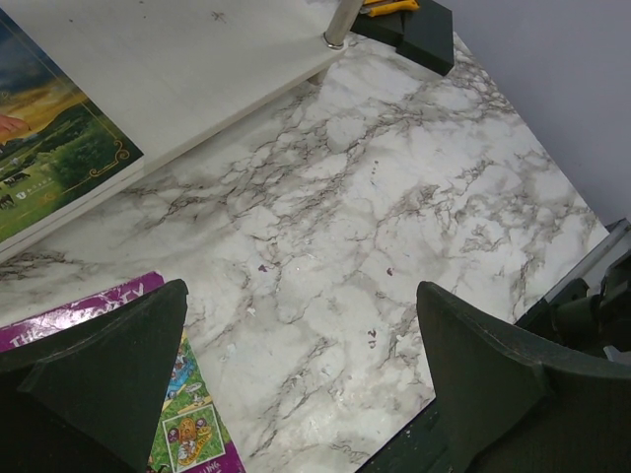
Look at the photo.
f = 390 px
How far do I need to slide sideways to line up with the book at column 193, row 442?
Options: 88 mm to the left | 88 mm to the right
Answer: 88 mm to the left
